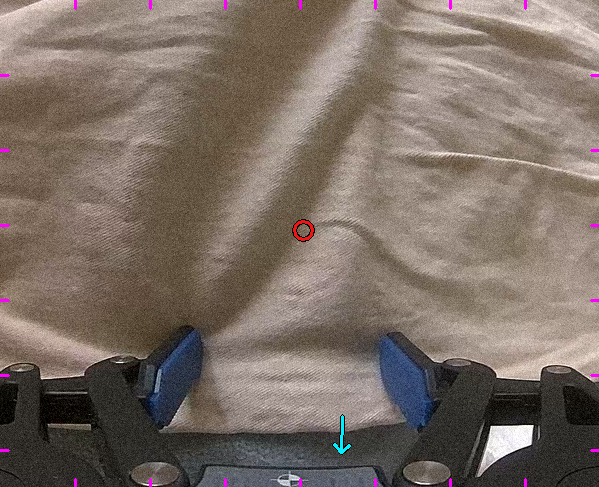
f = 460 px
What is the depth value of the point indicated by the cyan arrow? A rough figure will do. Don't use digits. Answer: one hundred forty-eight millimetres
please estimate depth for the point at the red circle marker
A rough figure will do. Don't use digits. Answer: one hundred fifty-six millimetres
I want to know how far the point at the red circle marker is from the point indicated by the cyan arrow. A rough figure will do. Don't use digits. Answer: seventy-eight millimetres
